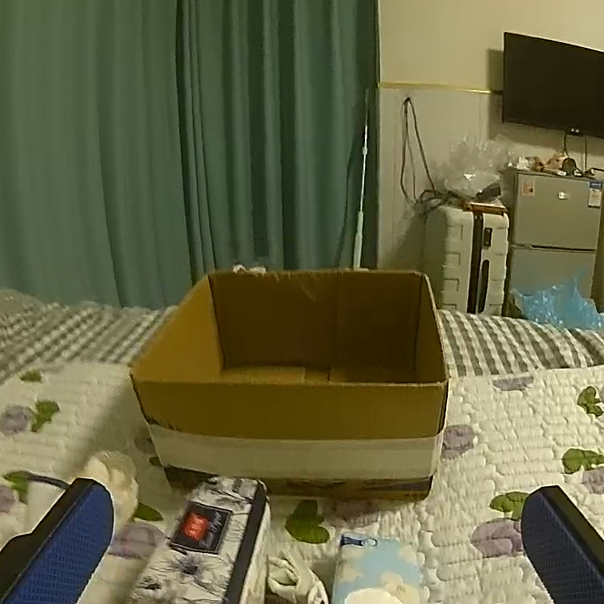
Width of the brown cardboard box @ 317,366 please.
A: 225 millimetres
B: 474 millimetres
A
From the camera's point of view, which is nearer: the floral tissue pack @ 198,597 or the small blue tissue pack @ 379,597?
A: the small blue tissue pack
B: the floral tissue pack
B
